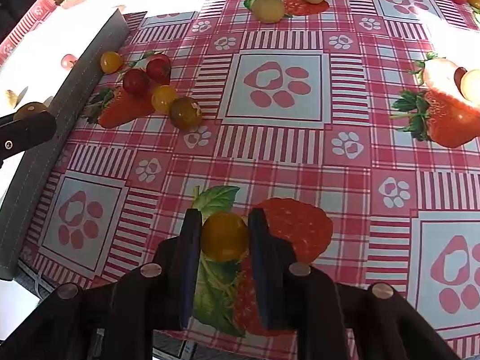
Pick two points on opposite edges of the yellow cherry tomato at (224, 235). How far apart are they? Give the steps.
Real size ≈ 2.1 cm
Edge pixels: (222, 262), (227, 212)
Size in pixels = √((227 − 222)² + (262 − 212)²) = 50 px
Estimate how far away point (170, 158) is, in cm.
18.1
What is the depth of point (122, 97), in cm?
22.6
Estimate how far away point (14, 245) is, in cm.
16.7
